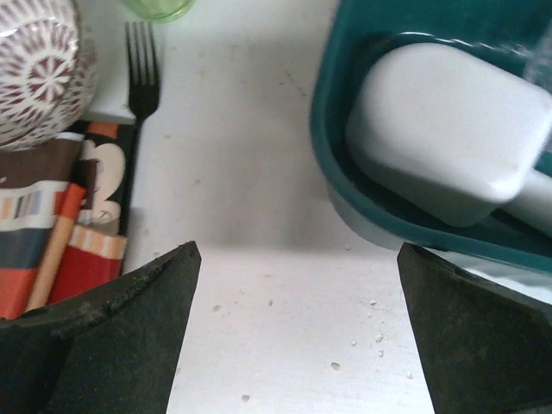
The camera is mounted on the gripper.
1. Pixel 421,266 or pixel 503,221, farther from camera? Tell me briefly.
Farther: pixel 503,221
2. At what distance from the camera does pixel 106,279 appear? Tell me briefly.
Maybe 190 mm.
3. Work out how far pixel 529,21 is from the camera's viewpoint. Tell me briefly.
Maybe 189 mm.
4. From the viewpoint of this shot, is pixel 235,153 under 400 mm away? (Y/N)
Y
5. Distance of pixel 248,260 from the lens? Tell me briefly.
207 mm from the camera.
